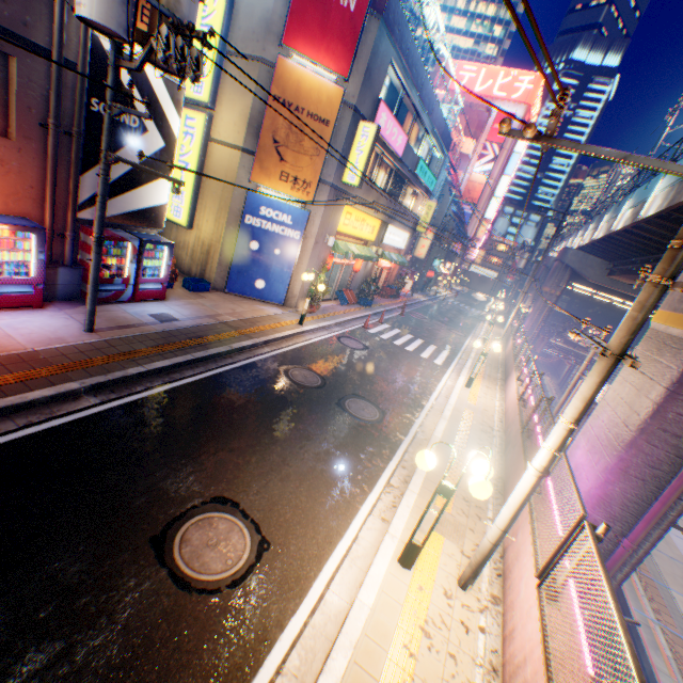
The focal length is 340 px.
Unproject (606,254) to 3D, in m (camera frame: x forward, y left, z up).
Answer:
(29.73, -23.09, 7.57)

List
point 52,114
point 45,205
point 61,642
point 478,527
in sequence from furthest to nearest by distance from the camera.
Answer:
point 45,205 > point 52,114 > point 478,527 > point 61,642

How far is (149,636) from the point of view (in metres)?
3.74

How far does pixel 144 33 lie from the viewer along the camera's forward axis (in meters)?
6.63

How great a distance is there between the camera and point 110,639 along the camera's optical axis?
3607 millimetres

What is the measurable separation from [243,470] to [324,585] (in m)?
2.43

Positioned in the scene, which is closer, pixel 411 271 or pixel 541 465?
pixel 541 465

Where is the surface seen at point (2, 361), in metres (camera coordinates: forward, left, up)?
(6.59, 6.54, -0.38)

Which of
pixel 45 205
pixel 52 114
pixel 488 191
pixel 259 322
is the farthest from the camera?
pixel 488 191

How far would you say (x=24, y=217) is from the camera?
8.42m

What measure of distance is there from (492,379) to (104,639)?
16338 mm

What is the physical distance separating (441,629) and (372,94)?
57.0 ft

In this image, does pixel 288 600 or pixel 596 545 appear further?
pixel 288 600

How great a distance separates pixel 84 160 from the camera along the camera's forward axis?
8836 millimetres

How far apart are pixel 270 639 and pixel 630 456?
25.7 feet

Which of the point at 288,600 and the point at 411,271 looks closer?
the point at 288,600

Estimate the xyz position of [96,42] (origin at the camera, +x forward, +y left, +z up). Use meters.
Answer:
(8.05, 5.77, 7.05)

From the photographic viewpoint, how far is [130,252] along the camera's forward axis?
10195 millimetres

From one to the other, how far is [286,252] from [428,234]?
24821 mm

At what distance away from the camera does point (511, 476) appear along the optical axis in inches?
314

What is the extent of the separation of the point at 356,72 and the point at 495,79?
177ft

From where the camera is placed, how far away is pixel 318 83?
1285 centimetres

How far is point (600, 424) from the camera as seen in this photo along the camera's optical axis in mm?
8977
